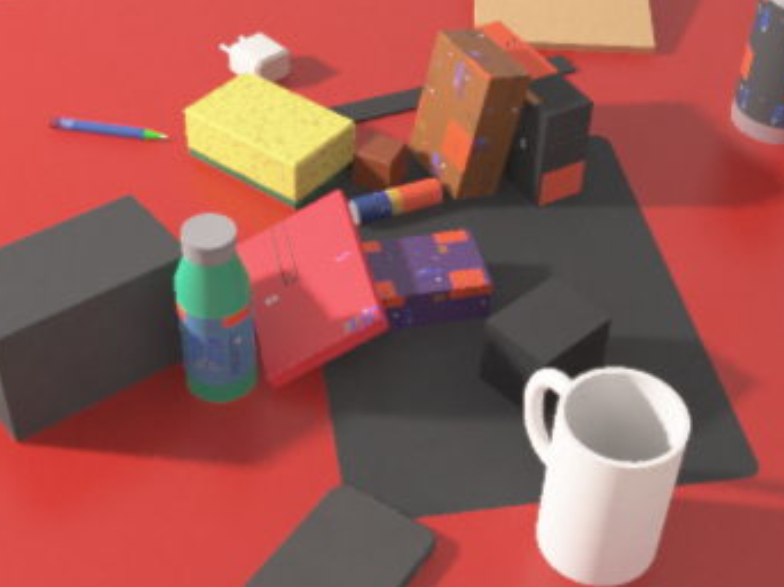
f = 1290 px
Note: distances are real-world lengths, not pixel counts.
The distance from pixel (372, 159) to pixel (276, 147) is 0.068 m.
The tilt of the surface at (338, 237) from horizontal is 28°.
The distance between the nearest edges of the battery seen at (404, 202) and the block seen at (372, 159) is 0.008 m.
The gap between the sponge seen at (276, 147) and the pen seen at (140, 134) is 0.022 m.
